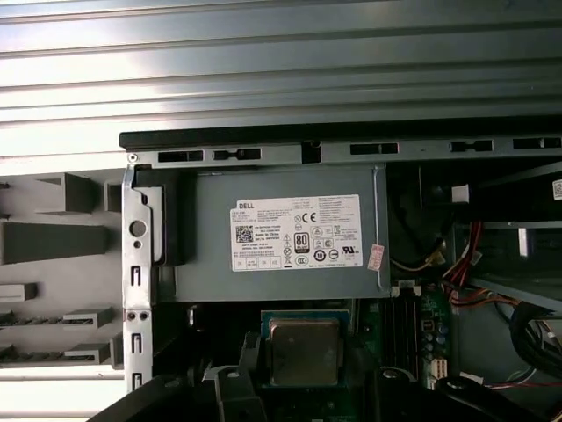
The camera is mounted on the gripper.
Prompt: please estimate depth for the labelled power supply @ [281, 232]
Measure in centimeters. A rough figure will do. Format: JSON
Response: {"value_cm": 21}

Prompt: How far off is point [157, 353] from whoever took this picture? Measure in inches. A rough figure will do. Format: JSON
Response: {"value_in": 8}

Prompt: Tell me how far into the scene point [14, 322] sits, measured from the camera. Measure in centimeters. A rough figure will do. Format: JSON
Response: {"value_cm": 37}

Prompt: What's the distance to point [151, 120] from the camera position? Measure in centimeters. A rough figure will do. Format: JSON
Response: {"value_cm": 38}

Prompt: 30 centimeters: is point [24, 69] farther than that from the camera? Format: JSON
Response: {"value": true}

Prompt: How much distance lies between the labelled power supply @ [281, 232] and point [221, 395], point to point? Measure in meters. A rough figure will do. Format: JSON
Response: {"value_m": 0.12}

